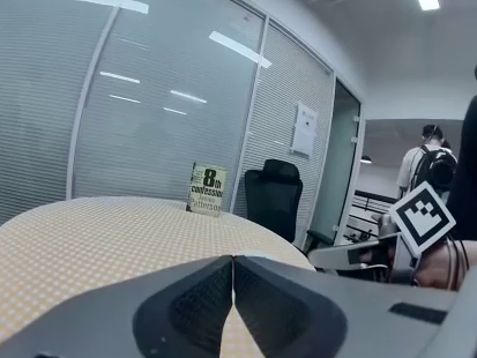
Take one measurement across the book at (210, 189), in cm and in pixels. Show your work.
Physical size ≈ 16.5 cm
Edges: (190, 186), (223, 192)
Size in the image = √((223 - 190)² + (192 - 186)²) = 34 px
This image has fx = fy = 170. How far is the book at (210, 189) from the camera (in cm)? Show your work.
Depth = focal length × physical size / size in the image = 170 × 16.5 / 34 = 82.5 cm
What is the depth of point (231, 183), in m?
1.289
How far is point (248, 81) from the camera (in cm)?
123.3
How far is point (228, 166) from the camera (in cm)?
125.6
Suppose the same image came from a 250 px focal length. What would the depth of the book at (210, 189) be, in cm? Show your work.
Depth = focal length × physical size / size in the image = 250 × 16.5 / 34 = 121.3 cm
